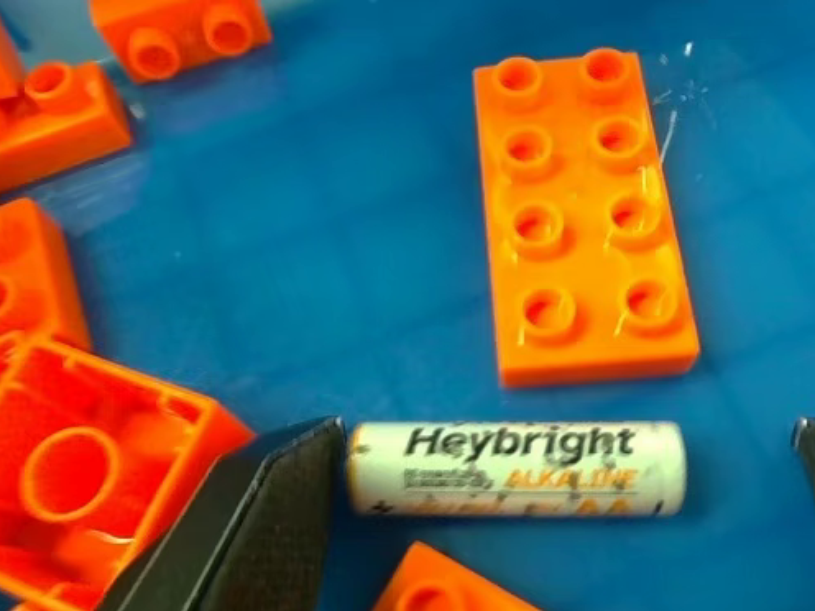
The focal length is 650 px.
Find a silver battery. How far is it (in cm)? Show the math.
Position in the image: (516, 467)
Opposite edges: (347, 468), (686, 468)
Apparent size = 686 - 347 = 339 px
Actual size ≈ 5.0 cm
Distance = focal length * actual size / apparent size = 650 * 5.0 / 339 = 9.6 cm
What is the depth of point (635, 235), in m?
0.105
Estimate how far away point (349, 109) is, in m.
0.135
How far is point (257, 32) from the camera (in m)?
0.140
